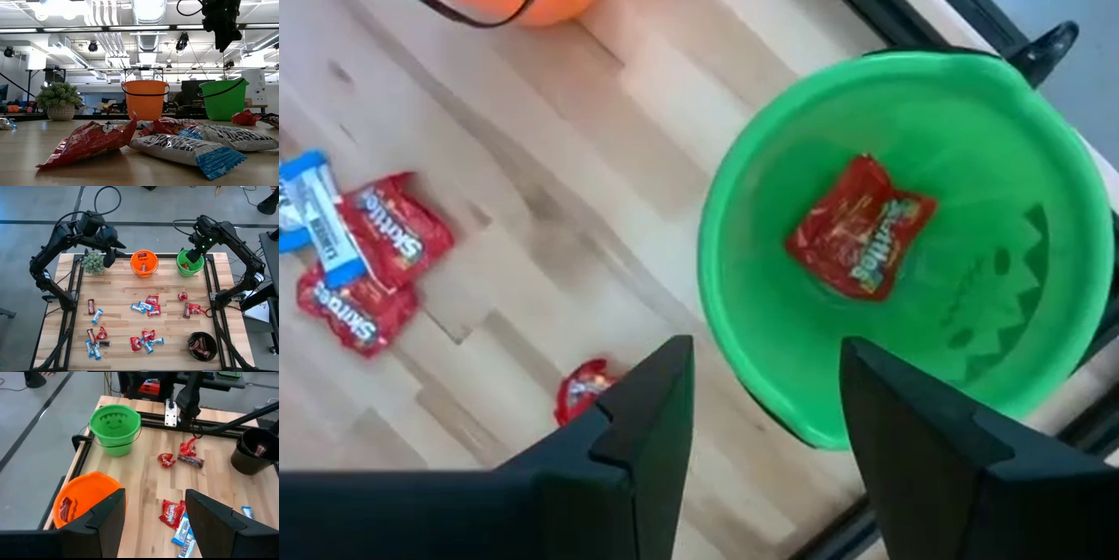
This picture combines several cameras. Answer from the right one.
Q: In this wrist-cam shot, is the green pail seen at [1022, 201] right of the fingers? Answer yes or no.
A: yes
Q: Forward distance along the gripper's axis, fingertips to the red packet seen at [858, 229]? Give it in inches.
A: 8.7 inches
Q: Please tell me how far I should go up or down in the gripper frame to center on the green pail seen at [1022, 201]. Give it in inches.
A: 0.1 inches up
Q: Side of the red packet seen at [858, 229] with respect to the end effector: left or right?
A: right
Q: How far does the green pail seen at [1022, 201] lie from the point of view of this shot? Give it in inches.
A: 9.6 inches
